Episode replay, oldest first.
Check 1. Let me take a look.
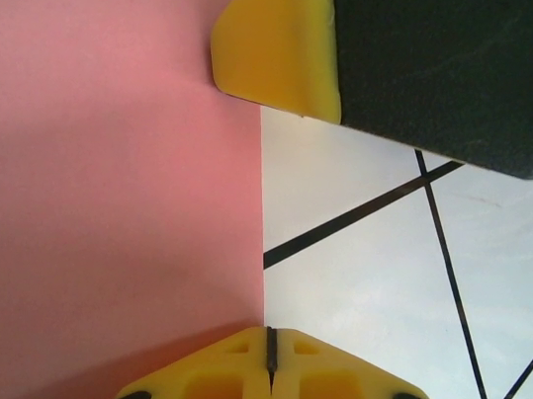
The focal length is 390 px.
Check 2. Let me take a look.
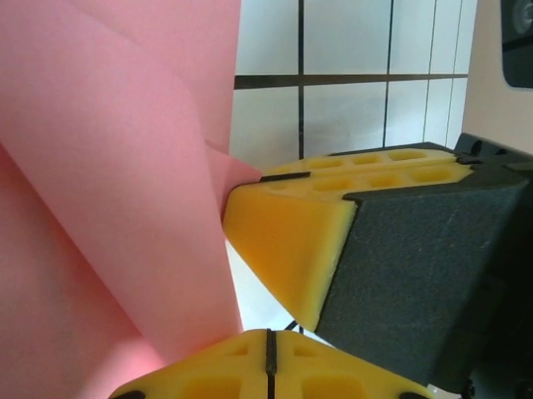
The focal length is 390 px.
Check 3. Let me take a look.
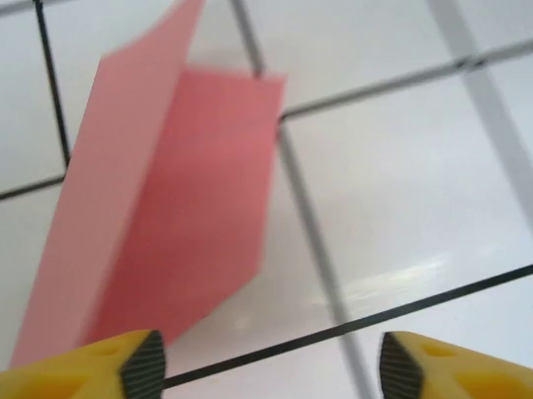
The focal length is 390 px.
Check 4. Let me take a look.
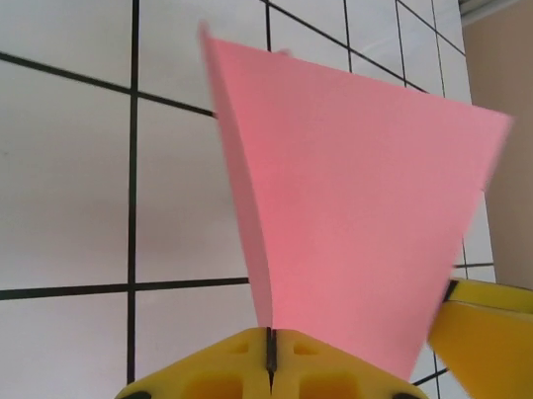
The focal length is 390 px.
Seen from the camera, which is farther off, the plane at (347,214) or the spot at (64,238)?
the spot at (64,238)
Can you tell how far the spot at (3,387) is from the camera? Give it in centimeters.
14.7 cm
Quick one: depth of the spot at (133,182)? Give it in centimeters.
19.6 cm
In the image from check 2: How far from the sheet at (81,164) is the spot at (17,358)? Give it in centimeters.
3.9 cm
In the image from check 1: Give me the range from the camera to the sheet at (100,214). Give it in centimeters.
7.8 cm
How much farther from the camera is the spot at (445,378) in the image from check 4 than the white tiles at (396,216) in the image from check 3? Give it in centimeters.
20.5 cm
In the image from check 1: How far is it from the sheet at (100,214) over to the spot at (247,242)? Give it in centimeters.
3.5 cm
